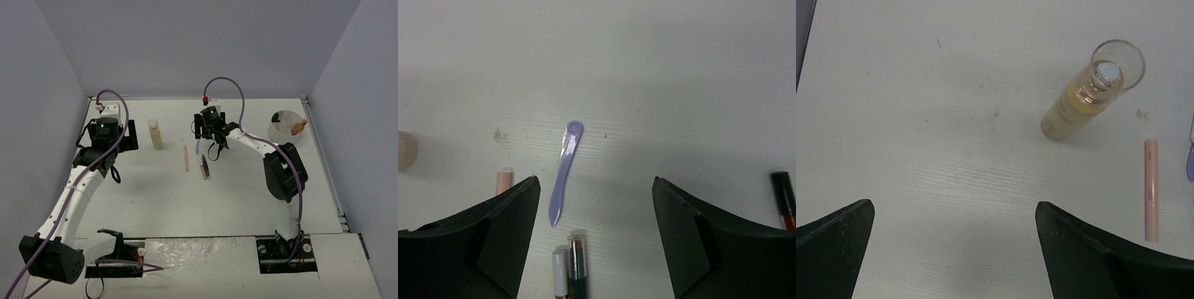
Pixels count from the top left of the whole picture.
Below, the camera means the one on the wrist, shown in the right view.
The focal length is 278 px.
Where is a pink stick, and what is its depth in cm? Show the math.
Location: (1151, 190)
Opposite edges: (1150, 138), (1152, 242)
Apparent size = √((1152 − 1150)² + (242 − 138)²) = 104 px
Real size ≈ 13.1 cm
Distance from the camera = focal length × real size ÷ apparent size = 278 × 13.1 ÷ 104 = 35.0 cm
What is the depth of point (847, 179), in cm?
37.3
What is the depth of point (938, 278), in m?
0.352
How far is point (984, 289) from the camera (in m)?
0.347
